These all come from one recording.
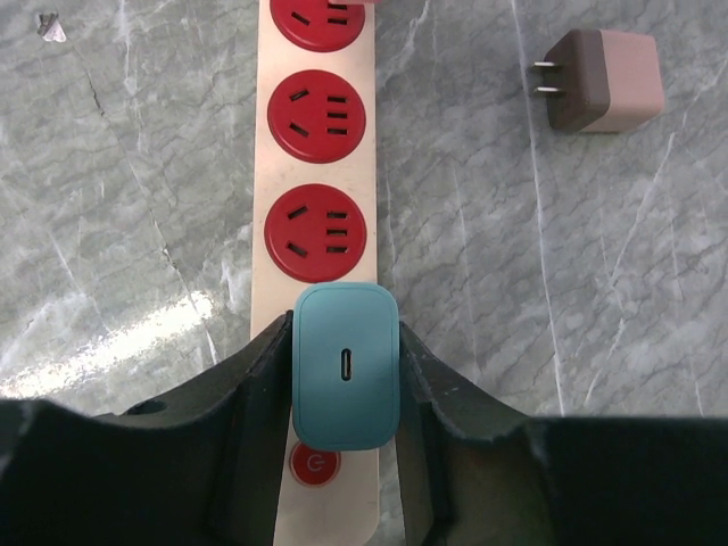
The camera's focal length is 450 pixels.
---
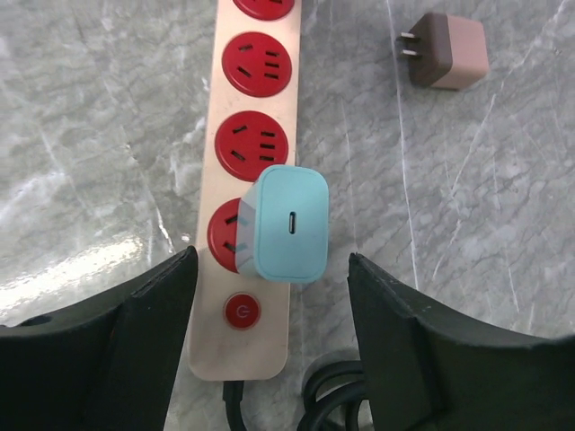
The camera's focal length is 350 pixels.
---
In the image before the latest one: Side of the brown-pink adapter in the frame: right.
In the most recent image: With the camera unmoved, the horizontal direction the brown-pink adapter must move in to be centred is left.
